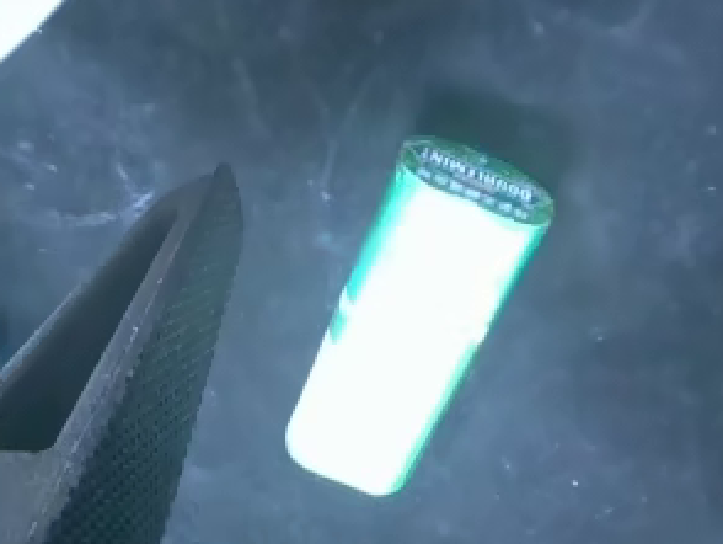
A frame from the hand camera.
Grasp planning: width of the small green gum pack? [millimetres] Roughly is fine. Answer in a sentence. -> To fit around the small green gum pack, the fingers should spread 30 millimeters.
